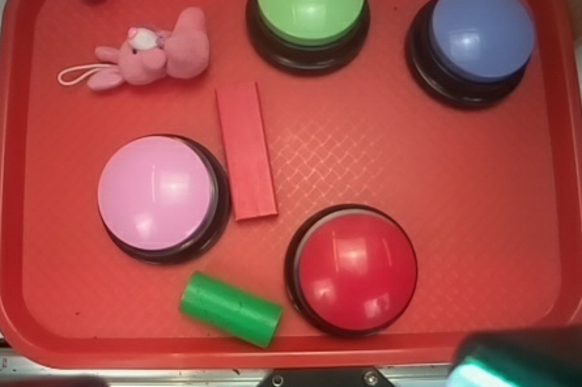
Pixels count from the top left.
A vertical line starts at the photo's centre and slides sideways. To cross the pink button at (156, 196) before reaching a side edge, which way should it slide, right or left?
A) left
B) right
-> A
If a pan meant to centre the red tray at (487, 188) went the right way but far too far, which edge of the view would the red tray at (487, 188) drift toward, right or left?
A) left
B) right
-> A
